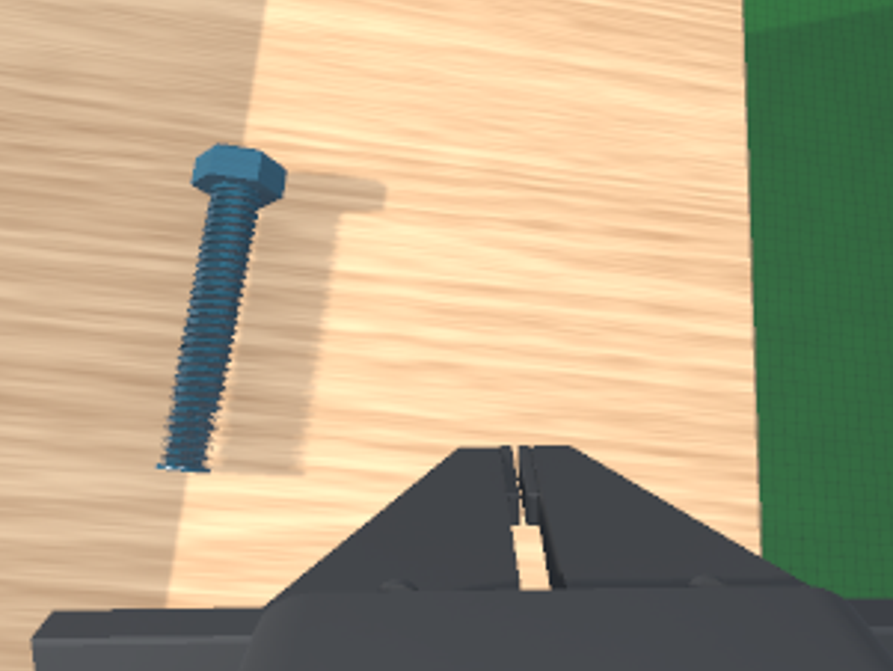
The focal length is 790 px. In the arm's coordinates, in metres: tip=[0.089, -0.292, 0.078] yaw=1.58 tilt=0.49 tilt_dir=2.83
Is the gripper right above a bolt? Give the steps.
Bolt: pixel (218, 292)
Going straight down, the gripper lands at: (433, 468)
Gap right in the image ≈ -0.067 m
Gap up in the image ≈ 0.052 m
Image right, in the arm's axes = (cos(yaw), sin(yaw)) = (cos(1.58), sin(1.58)) = (-0.009, 1.000)
Image up, in the arm's axes = (-sin(yaw), cos(yaw)) = (-1.000, -0.009)
Move = gap right * image right + gap up * image up = -0.067 * (-0.009, 1.000) + 0.052 * (-1.000, -0.009) = (-0.051, -0.067) m
Goal = tip + move = (0.089, -0.292) + (-0.051, -0.067) = (0.038, -0.359) m
Distance to move = sqrt((-0.051)^2 + (-0.067)^2) = 0.084 m
Lined up (within 0.02 m)? 0.084 >= 0.02, so no
